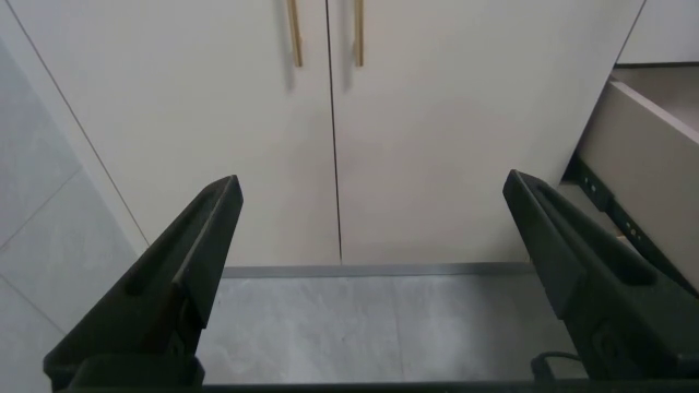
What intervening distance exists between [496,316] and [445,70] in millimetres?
557

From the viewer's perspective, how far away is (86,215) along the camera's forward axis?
0.604 meters

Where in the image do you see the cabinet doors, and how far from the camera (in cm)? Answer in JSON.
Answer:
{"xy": [438, 130], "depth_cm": 55.4}

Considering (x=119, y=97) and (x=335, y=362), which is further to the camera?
(x=335, y=362)

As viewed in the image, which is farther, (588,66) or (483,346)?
(483,346)

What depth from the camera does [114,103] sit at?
52.2cm

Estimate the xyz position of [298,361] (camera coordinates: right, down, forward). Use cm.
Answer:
(-9.5, 31.9, 72.0)

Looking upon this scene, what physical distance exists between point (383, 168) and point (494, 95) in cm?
20.2

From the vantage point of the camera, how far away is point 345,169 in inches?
23.78

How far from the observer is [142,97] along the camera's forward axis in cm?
51.7

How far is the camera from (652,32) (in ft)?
1.504

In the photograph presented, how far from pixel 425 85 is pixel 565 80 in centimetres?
20.1

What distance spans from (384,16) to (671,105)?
0.473 meters

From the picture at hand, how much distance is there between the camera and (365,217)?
2.226ft

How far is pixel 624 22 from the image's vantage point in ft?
1.473

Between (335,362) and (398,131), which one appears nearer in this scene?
(398,131)

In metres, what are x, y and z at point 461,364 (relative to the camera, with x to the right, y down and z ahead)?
(0.232, 0.320, 0.707)

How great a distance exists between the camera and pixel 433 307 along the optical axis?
2.629 ft
